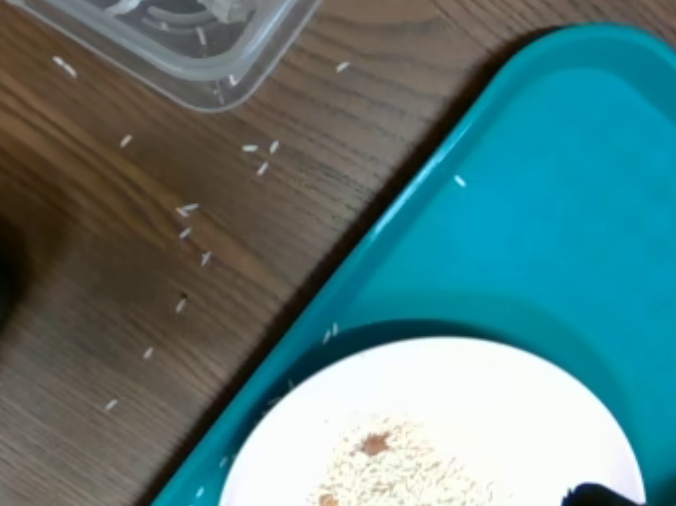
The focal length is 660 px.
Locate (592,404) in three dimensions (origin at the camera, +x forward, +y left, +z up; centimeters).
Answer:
(28.6, -10.4, -6.3)

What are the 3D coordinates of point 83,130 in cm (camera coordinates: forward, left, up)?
(25.9, 10.4, 5.1)

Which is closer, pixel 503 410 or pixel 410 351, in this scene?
pixel 410 351

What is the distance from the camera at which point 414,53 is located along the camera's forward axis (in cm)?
27.5

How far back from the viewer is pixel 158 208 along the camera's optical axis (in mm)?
269

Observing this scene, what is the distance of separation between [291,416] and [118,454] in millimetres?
84

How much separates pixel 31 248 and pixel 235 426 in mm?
116

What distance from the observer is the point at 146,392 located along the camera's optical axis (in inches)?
11.04

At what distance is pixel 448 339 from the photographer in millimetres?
272

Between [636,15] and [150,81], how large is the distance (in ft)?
0.651

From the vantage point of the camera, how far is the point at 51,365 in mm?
272

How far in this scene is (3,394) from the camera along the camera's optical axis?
0.271 meters

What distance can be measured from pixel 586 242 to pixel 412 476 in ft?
0.412

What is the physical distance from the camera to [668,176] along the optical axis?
29.6 centimetres

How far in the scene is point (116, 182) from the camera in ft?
0.867

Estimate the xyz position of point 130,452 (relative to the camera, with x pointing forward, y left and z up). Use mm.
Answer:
(284, 94, -90)

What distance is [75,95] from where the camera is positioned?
25.6 cm

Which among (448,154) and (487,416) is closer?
(448,154)

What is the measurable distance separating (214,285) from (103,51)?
0.105 metres

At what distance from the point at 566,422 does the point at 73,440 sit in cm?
21.6
